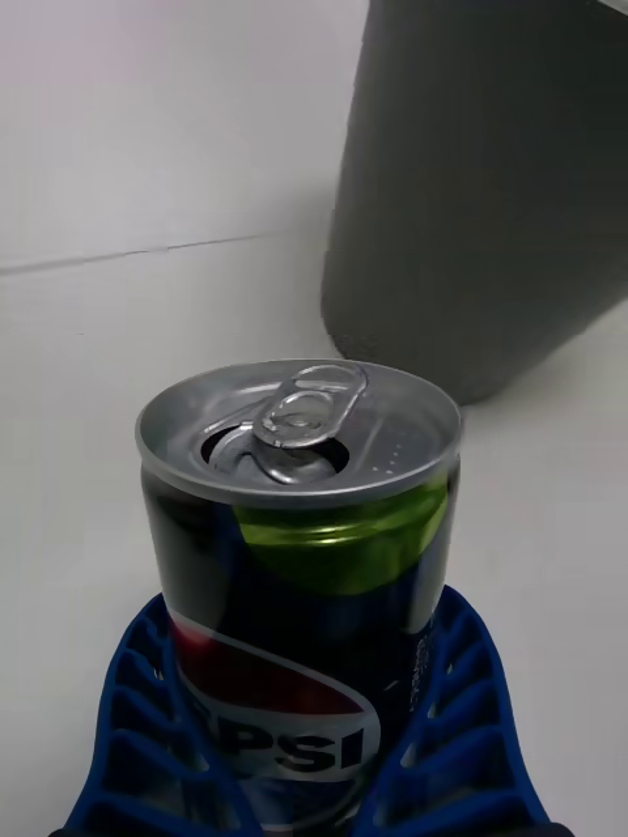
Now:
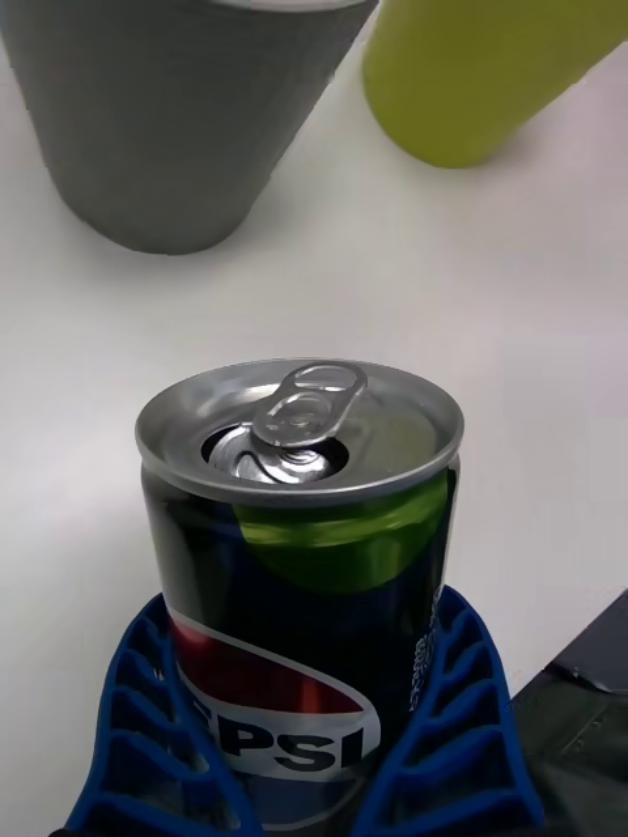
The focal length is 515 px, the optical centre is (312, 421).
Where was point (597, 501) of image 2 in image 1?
out of view
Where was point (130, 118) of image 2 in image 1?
[505, 260]
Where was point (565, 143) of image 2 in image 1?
out of view
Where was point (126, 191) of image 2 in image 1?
[439, 344]
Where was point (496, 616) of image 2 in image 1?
out of view
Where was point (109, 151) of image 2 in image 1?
[448, 298]
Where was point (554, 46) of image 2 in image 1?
out of view
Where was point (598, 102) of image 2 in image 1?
out of view
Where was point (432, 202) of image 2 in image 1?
out of view
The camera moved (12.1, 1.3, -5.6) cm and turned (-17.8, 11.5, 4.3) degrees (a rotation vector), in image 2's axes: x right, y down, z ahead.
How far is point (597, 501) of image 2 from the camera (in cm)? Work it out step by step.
Same point in image 1: out of view, so can't triangulate
Depth ≈ 48.6 cm
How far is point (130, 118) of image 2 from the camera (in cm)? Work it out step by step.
Same point in image 1: (505, 260)
Lens distortion: small
Without the rotation = (505, 260) rotated by (17.8, -11.5, -4.3) degrees = (395, 61)
Parallax in x = 395 - 130 = 265 px
Pixels from centre = 395 - 312 = 83 px
Depth = (focal length · move right - pixels from centre · move ahead) / parallax = (515 · 12.1 - 83 · (-5.6)) / 265 = (6231.5 - (-464.8)) / 265 = 6696.3 / 265 = 25.3 cm
